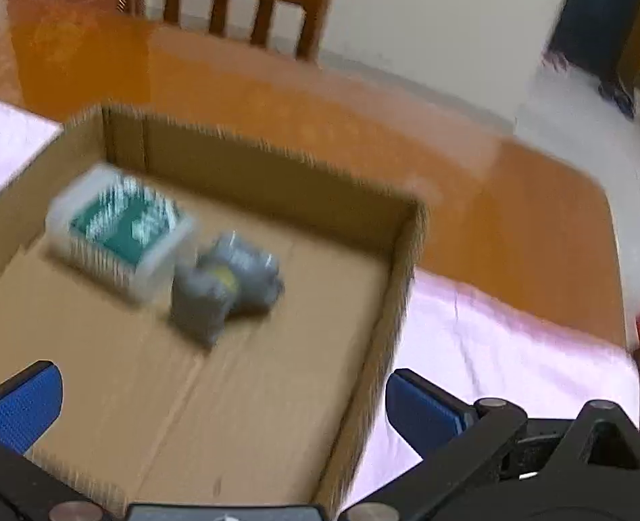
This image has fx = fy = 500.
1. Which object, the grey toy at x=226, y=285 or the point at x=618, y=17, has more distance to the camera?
point at x=618, y=17
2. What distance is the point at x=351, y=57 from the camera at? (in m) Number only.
2.056
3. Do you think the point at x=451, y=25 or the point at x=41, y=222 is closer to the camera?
point at x=41, y=222
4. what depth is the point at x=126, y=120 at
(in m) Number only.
0.344
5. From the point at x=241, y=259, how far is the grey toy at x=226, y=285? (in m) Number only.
0.022
